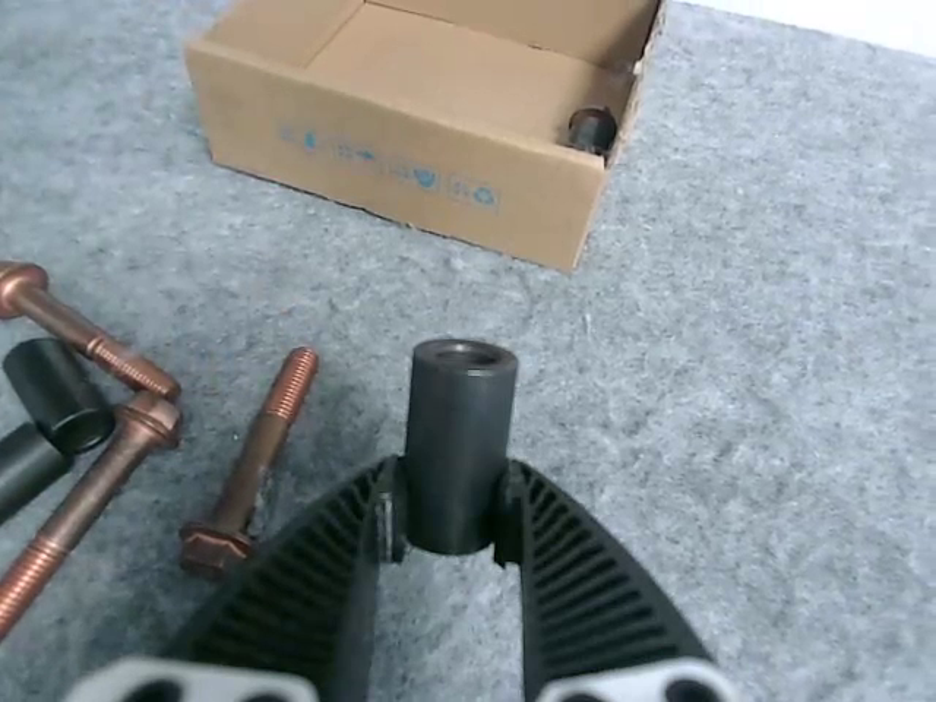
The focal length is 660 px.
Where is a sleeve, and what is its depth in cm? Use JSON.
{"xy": [459, 416], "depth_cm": 10.9}
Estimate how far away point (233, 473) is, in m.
0.184
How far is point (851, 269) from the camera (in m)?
0.264
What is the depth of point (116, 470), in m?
0.182
